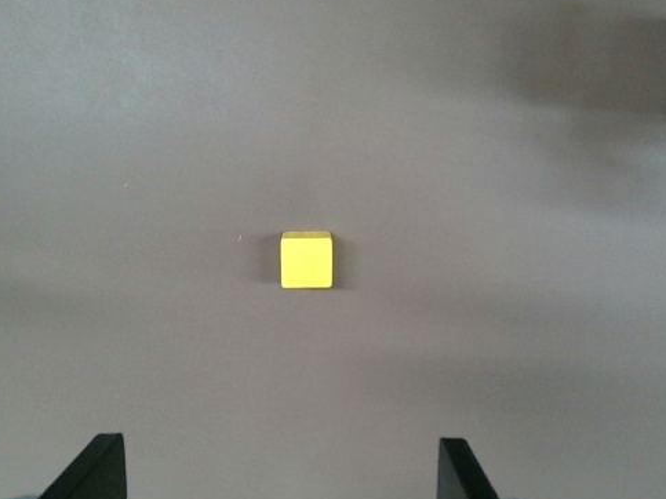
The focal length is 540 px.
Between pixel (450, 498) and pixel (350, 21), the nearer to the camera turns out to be pixel (450, 498).
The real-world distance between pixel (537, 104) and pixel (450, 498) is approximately 49.0cm.
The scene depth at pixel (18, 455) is 60.5cm.
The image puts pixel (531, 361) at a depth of 59.1cm.
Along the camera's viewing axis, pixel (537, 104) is 54.2cm out.
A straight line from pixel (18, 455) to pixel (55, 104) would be 40.3cm long.
